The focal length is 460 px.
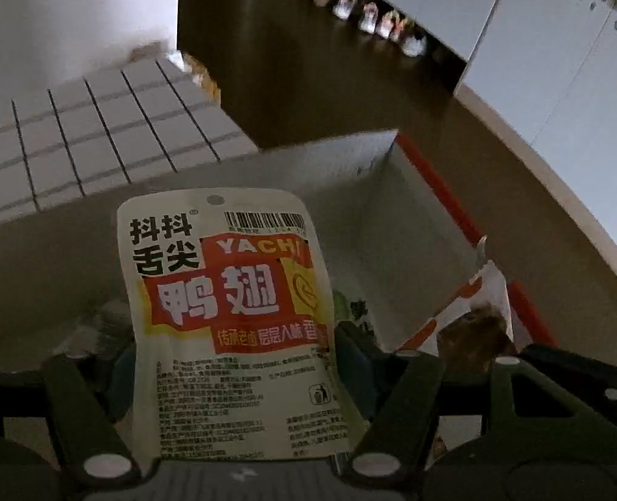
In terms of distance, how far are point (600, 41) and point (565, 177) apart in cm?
54.4

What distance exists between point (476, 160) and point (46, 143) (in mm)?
1598

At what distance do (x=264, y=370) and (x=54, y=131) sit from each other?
32.4 centimetres

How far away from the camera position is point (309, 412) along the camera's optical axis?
5.39 inches

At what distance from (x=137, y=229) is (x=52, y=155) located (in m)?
0.241

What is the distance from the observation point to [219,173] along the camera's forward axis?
0.229m

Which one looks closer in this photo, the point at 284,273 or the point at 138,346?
the point at 138,346

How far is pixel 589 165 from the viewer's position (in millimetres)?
1450

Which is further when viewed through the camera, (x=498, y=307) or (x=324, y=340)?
(x=498, y=307)

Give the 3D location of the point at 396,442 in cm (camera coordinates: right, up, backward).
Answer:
(1.5, -3.1, -6.8)

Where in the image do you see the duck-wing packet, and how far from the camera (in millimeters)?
(229,315), 143 millimeters

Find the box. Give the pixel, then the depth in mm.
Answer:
(376, 169), 293 mm

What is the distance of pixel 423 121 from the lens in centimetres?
171.3

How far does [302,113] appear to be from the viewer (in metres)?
1.589

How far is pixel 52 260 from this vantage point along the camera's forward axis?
208 millimetres

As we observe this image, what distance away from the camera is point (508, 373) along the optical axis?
94 mm

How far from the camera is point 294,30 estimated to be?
1.918m

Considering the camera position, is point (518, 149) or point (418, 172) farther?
point (518, 149)

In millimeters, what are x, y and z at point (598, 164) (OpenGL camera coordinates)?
(1083, 291, -1416)
